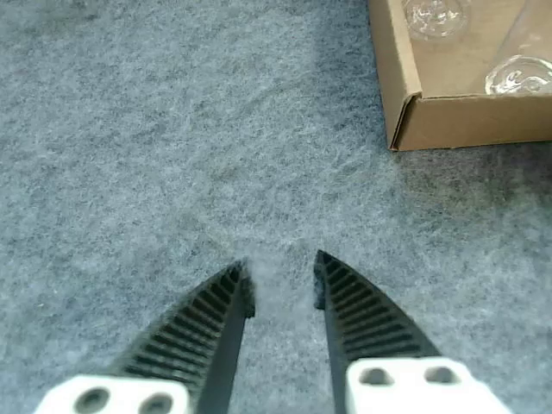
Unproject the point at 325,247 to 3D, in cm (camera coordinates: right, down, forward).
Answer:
(2.1, 1.8, 16.5)

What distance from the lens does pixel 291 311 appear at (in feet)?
0.513

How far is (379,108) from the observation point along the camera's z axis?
187 mm

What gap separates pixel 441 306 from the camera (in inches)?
5.97

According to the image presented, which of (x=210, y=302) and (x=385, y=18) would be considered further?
(x=385, y=18)

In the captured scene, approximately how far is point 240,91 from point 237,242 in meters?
0.080

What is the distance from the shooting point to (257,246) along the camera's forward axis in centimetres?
16.8

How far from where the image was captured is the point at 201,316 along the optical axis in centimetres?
10.2

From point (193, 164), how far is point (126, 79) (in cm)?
6.7

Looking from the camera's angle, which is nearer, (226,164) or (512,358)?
(512,358)

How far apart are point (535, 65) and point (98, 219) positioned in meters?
0.220

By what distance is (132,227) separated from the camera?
17.7cm

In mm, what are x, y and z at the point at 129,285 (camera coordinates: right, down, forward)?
(-62, 35, 167)

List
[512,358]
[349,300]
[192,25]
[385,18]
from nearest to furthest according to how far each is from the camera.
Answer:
[349,300] → [512,358] → [385,18] → [192,25]

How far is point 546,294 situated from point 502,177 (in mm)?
50

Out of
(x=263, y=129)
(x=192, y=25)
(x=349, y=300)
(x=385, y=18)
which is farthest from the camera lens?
(x=192, y=25)

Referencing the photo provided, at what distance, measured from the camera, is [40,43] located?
0.744 ft

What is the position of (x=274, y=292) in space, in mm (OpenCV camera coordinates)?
(0, 36, 160)

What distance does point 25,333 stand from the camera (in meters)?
0.164

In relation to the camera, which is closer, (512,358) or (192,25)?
(512,358)

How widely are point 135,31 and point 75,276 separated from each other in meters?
0.140

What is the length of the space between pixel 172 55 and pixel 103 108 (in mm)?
46

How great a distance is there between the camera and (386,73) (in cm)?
17.1
